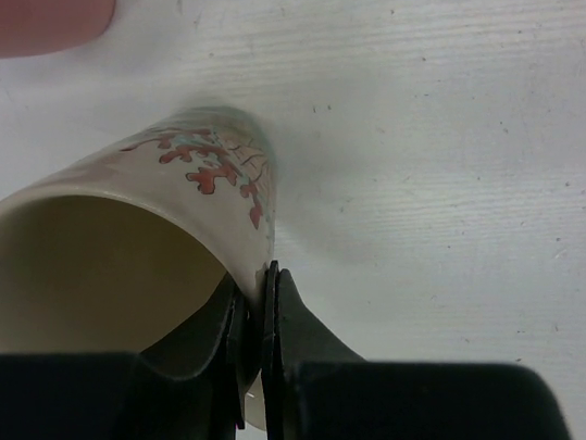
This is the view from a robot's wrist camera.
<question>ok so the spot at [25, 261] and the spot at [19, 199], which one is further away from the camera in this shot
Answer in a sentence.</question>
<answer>I think the spot at [25, 261].</answer>
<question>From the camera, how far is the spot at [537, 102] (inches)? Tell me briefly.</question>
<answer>Roughly 8.6 in from the viewpoint.</answer>
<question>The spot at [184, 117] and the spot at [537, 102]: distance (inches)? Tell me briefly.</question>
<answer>Close to 7.0 in.</answer>
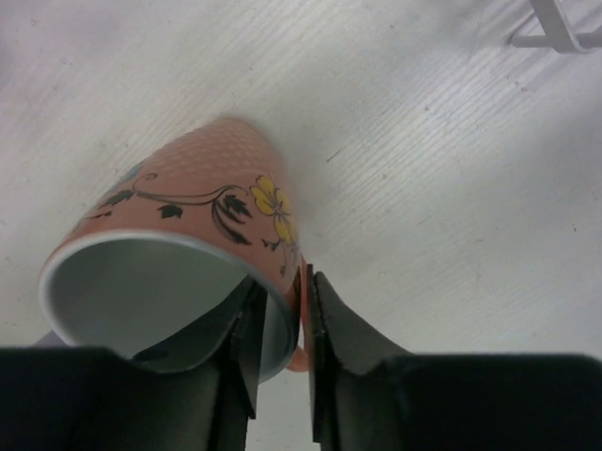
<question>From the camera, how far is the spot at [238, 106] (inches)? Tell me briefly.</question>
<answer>Roughly 7.8 in from the viewpoint.</answer>
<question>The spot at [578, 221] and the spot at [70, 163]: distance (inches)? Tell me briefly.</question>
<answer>Close to 11.3 in.</answer>
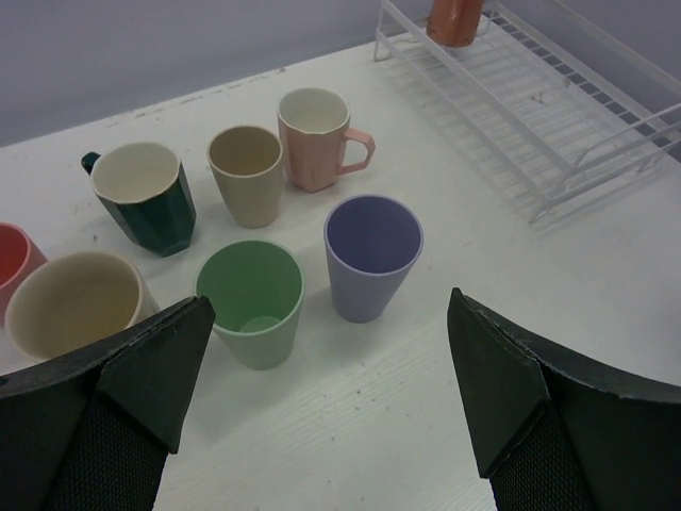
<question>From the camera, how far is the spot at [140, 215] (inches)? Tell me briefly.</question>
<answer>Roughly 15.5 in from the viewpoint.</answer>
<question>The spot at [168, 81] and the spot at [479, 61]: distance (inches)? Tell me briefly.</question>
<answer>Close to 20.8 in.</answer>
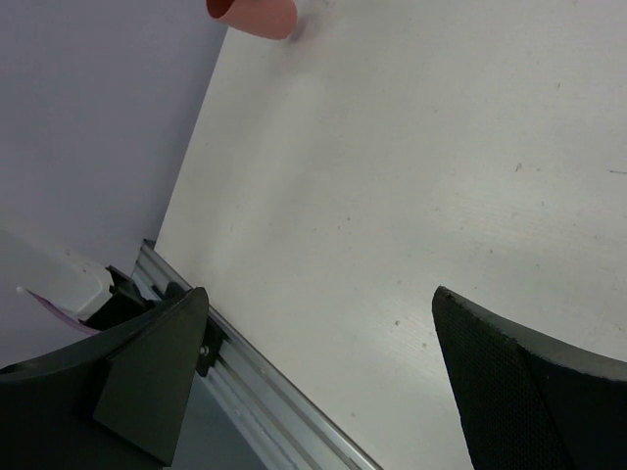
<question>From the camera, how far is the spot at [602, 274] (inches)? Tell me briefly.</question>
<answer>Roughly 9.4 in from the viewpoint.</answer>
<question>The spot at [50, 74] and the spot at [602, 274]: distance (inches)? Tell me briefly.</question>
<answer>Close to 31.3 in.</answer>
